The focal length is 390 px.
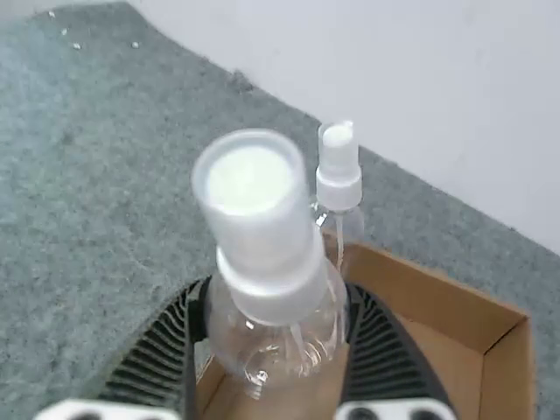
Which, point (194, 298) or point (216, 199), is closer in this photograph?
point (216, 199)

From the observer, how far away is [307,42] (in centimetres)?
40.5

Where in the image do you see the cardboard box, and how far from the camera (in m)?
(455, 306), 0.261 m

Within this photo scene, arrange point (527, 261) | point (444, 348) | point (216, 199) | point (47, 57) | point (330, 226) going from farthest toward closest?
point (47, 57) → point (527, 261) → point (444, 348) → point (330, 226) → point (216, 199)

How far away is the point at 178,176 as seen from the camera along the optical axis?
357 millimetres

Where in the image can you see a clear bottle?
(267,263)

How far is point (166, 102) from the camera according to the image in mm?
432

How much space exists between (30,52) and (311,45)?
33.4 centimetres

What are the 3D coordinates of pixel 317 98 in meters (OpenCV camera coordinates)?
(0.032, -0.124, 0.436)

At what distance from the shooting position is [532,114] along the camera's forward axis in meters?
0.311

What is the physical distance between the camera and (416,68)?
349 millimetres

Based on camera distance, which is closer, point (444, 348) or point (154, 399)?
point (154, 399)

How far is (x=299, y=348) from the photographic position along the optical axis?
0.107 meters

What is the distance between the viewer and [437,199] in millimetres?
389

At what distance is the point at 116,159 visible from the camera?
36.0 centimetres

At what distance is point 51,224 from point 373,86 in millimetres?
306

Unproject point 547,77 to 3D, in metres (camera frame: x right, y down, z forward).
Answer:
(0.191, -0.099, 0.291)

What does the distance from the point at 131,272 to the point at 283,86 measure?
277 millimetres

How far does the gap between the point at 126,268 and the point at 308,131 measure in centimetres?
24.1
